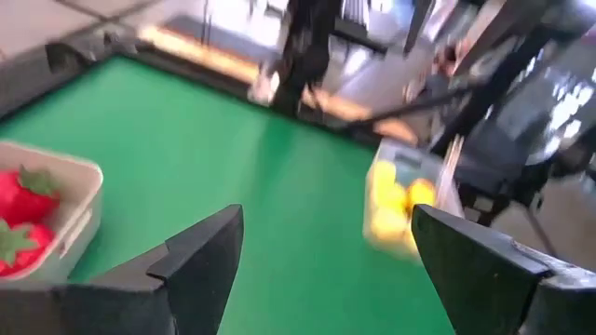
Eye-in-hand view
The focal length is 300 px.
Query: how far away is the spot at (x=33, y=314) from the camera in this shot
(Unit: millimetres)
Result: 36
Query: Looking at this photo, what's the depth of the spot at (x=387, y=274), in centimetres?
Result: 45.3
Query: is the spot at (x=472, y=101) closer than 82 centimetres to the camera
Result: Yes.
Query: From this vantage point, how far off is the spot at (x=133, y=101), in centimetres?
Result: 54.0
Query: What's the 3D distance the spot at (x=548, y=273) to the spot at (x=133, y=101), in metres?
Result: 0.611
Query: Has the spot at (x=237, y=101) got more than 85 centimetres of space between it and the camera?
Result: No.
